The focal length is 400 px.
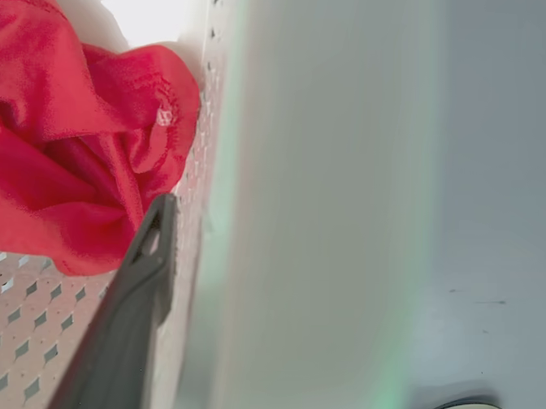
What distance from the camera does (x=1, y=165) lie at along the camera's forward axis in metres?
0.138

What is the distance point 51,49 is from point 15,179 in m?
0.054

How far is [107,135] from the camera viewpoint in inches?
6.14

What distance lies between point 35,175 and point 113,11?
82mm

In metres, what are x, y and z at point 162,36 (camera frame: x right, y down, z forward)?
(-0.049, -0.076, 0.171)

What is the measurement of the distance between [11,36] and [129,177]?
2.86 inches

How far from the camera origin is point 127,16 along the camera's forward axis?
0.551ft

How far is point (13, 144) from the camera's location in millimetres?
142

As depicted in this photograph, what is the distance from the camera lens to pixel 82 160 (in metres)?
0.162

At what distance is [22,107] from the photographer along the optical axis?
14.6 centimetres

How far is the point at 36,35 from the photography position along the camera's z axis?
0.140m

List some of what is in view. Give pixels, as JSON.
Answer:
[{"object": "pale handle", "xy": [320, 218]}]

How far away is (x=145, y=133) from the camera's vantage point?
0.162 meters

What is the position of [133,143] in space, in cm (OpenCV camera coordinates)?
(-5.9, -2.6, 16.2)
